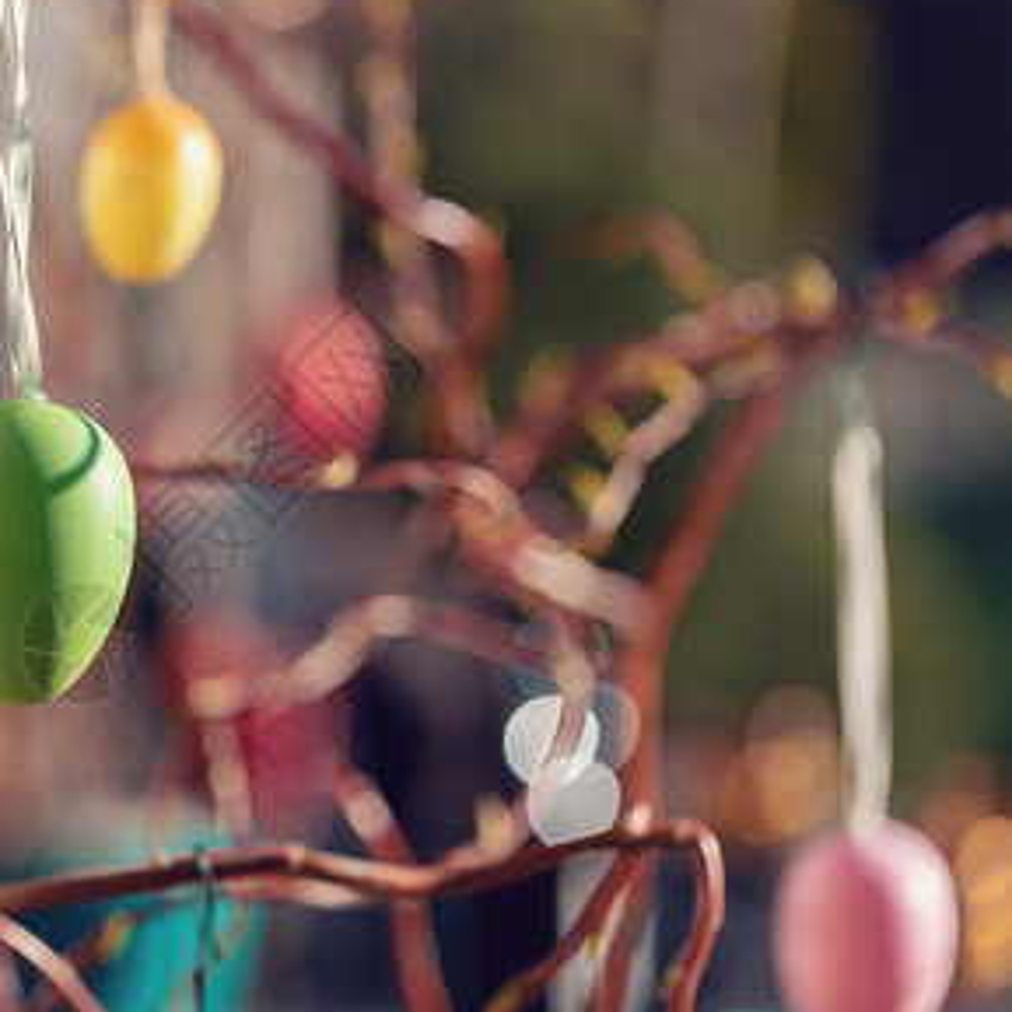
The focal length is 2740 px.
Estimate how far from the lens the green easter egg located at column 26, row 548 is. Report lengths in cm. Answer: around 49.7 cm
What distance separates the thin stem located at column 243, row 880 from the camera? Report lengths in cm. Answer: around 52.3 cm
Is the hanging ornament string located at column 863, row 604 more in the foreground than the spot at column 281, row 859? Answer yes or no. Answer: no
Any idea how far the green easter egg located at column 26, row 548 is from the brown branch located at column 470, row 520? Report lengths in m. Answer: around 0.208 m
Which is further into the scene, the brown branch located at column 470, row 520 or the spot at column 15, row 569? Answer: the brown branch located at column 470, row 520
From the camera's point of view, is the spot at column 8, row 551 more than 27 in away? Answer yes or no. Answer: no
